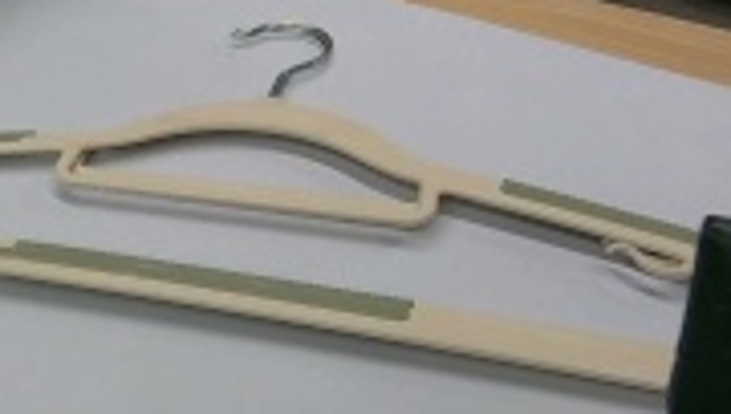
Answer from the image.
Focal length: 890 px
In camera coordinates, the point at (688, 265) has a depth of 33.3 centimetres.
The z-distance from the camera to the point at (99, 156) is 37.7 centimetres.
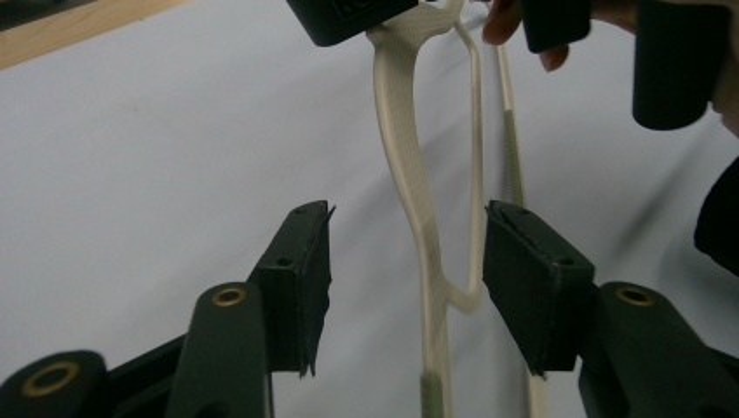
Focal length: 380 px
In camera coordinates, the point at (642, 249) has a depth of 20.3 centimetres.
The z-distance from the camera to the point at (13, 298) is 17.7 centimetres.
